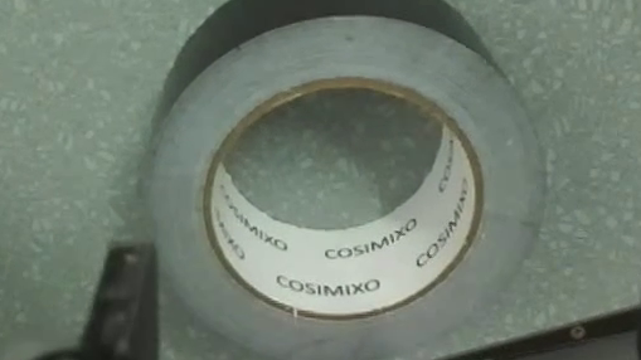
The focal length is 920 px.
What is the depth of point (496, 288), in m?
0.28
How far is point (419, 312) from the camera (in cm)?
28.9
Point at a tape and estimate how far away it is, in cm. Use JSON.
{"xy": [329, 298], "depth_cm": 29.7}
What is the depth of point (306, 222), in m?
0.33
